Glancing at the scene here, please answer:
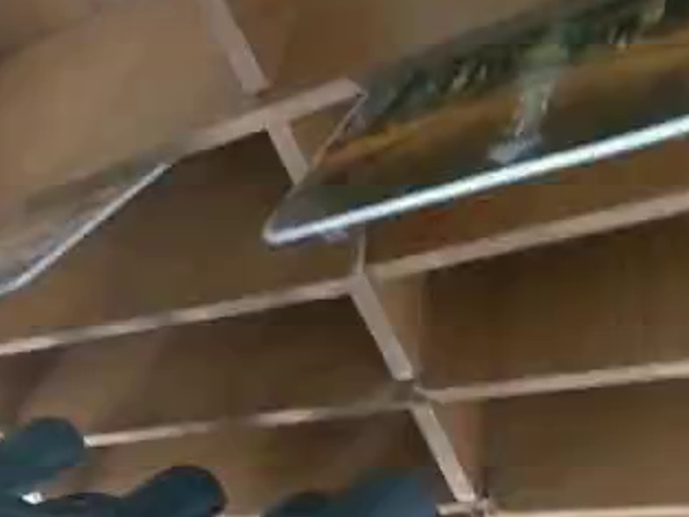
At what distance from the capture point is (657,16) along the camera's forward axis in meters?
0.099

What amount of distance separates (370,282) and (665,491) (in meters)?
0.053

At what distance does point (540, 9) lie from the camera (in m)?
0.112

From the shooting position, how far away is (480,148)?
0.092 m

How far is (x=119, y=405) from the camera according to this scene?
0.189 m

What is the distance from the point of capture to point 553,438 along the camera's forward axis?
0.163 m

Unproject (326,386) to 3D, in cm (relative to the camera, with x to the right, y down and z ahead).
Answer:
(-0.4, 2.2, 16.3)

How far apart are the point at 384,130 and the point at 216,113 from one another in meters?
0.036

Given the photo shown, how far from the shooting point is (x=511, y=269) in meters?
0.159

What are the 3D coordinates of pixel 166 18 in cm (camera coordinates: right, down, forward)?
(-3.2, -4.3, 16.8)

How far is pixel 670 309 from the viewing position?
0.456 feet

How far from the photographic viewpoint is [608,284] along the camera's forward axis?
0.484 feet

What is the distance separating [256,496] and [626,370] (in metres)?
0.085

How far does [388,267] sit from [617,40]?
0.165 feet

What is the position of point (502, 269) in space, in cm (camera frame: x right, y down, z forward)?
(2.5, 0.2, 16.0)

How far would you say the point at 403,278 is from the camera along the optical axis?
150mm

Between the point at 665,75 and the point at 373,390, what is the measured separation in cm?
8.2

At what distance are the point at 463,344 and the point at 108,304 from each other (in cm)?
6.2
